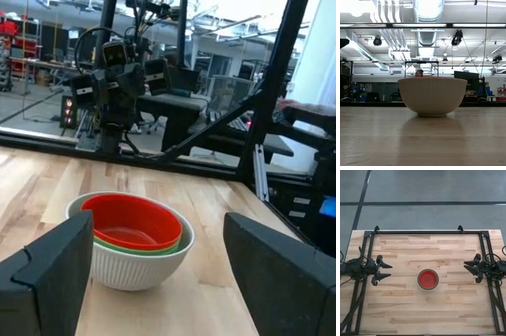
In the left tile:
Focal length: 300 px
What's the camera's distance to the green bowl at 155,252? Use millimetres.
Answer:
297 mm
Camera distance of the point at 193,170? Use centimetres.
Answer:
74.9 cm
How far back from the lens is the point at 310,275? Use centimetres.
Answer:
6.7 cm
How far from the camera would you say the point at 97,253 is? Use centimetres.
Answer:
28.0 cm
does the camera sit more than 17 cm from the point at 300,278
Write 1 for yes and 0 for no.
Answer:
0
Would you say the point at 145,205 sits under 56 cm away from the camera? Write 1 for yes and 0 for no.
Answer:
1
